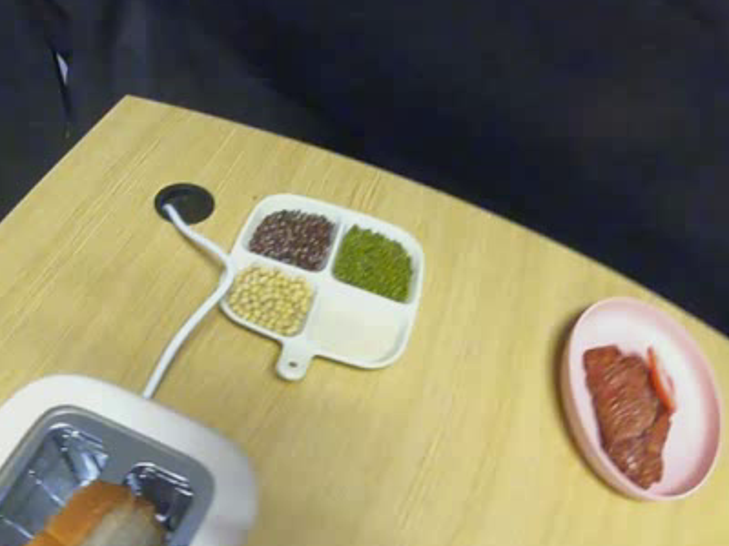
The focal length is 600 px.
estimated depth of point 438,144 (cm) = 71.6
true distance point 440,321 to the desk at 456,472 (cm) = 14.9
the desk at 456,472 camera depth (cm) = 42.8
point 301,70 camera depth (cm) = 73.3
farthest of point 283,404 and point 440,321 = point 440,321
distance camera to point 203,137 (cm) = 62.3
